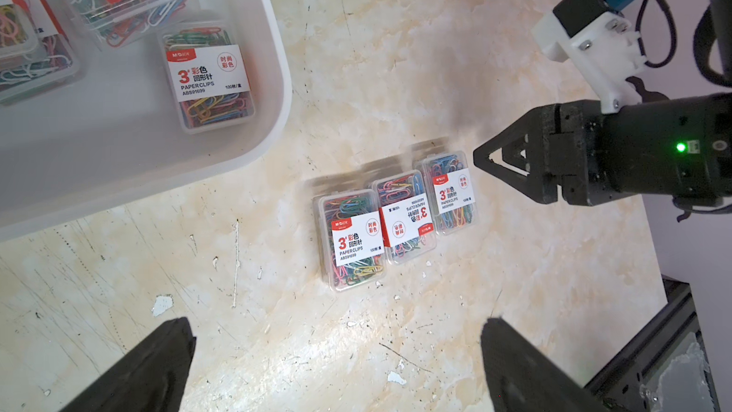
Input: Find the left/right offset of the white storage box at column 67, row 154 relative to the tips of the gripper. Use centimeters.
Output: 16.3 centimeters to the left
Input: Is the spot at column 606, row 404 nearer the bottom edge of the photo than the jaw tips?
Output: yes
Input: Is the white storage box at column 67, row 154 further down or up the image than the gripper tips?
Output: up
